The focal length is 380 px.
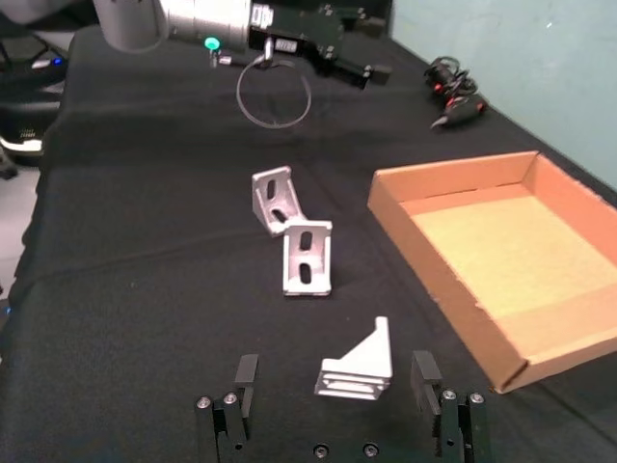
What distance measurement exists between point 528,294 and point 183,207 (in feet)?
1.004

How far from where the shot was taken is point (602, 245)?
1.180 ft

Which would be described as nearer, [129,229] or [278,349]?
[278,349]

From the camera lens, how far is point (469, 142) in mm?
498

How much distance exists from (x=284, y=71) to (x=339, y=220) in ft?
1.114

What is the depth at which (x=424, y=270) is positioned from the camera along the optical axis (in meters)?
0.304

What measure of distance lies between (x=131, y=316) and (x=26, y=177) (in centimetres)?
151.2

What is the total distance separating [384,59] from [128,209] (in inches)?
21.57

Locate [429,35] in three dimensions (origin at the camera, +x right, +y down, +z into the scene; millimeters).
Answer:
(351, -570, 1087)

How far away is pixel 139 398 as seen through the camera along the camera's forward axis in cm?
22.1

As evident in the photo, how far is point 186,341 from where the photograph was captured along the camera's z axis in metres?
0.250

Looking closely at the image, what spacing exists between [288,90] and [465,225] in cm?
31.8

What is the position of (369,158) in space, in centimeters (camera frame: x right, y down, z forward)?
(7.2, -8.5, 44.0)

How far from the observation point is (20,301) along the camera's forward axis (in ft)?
0.858

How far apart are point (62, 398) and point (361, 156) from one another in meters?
0.353

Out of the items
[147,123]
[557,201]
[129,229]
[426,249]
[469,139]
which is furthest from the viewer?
[469,139]

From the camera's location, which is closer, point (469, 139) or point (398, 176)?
point (398, 176)

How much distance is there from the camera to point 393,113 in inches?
20.88

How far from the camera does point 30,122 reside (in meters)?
1.342

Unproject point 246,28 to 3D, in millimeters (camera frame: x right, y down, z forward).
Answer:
(-59, -197, 365)

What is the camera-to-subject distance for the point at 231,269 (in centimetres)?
29.9

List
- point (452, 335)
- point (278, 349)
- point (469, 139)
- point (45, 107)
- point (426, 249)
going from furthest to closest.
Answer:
point (45, 107) → point (469, 139) → point (426, 249) → point (452, 335) → point (278, 349)
